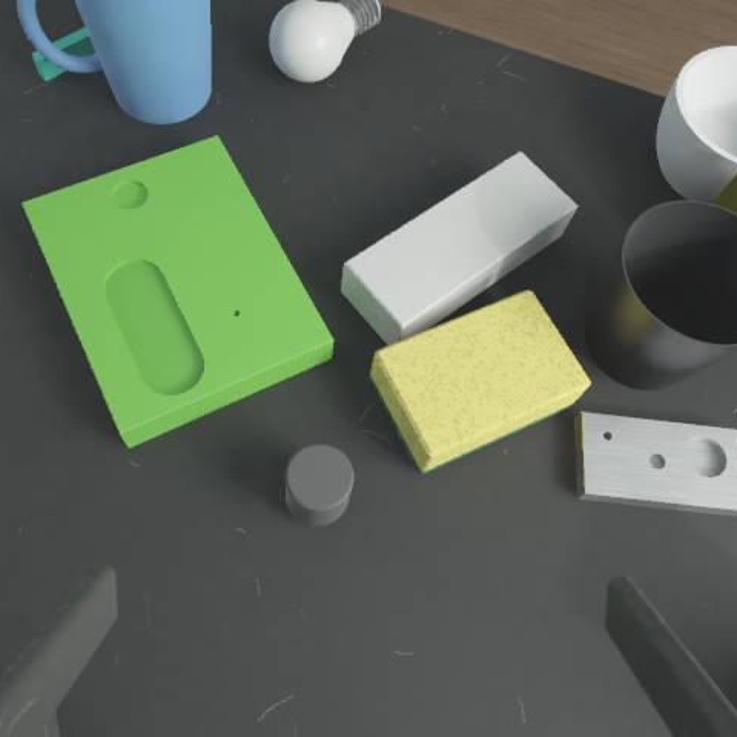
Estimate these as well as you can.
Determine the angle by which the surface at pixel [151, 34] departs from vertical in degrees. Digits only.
4
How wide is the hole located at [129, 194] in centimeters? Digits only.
2.2
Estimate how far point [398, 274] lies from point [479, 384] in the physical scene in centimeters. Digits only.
8.0
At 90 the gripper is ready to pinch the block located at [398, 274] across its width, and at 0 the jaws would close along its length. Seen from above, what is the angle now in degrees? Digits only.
40
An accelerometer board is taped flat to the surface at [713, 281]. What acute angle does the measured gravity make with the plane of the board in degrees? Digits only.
8
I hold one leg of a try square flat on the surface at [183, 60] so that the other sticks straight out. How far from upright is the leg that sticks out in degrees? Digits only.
85
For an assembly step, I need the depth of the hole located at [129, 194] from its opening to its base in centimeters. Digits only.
0.4
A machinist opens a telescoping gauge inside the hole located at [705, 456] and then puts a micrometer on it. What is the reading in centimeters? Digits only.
2.4
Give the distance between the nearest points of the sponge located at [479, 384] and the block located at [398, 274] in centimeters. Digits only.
0.7
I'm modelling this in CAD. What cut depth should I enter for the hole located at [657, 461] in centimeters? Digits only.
0.5
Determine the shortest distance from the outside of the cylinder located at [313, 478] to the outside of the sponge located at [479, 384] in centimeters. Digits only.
3.9
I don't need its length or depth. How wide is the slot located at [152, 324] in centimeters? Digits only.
3.4
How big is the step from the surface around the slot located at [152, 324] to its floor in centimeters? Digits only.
0.4
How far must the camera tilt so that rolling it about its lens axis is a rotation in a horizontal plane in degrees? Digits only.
25
